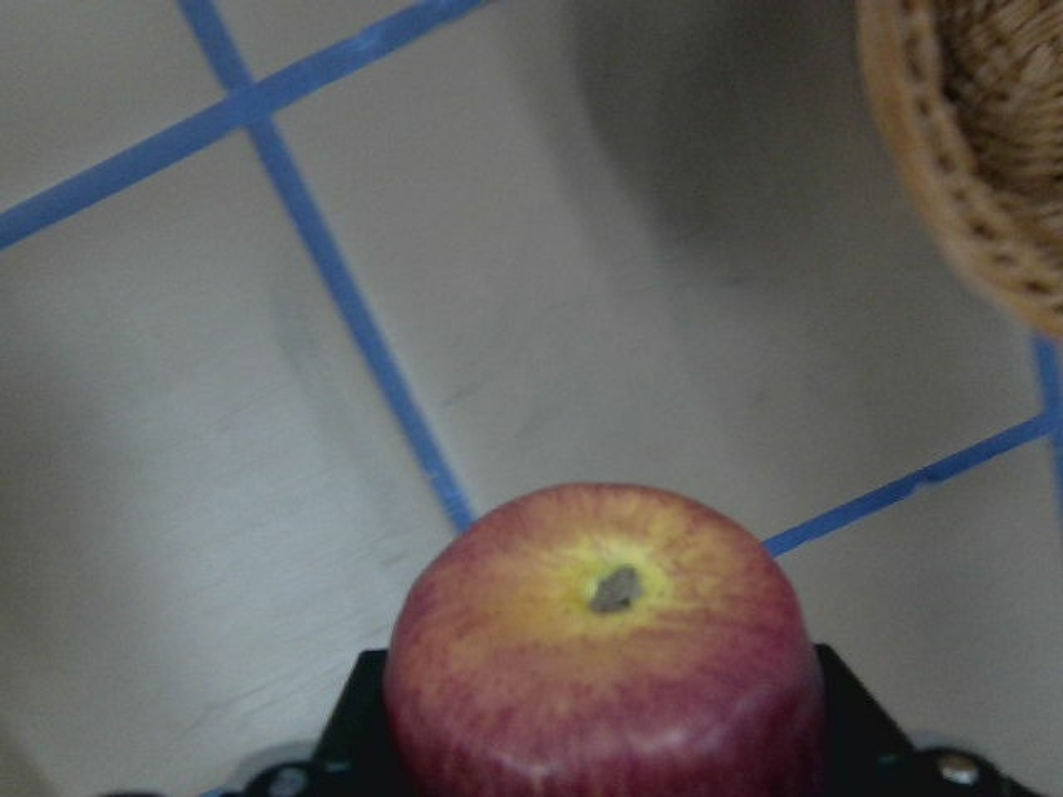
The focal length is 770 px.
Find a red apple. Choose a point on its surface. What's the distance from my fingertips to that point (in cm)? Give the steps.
Where the fingertips would meet: pixel (593, 681), depth ≈ 16.0 cm
Red apple: pixel (603, 643), depth ≈ 13.1 cm
Forward = object depth − fingertip depth = 13.1 − 16.0 = -2.9 cm
Right of the fingertips ≈ 0.0 cm
Down from the fingertips ≈ -1.7 cm
Straight-line distance = √(forward² + right² + down²) = √((-2.9)² + 0.0² + (-1.7)²) = 3.4 cm
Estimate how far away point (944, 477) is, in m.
0.323
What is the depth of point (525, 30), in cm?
24.9
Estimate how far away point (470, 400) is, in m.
0.287
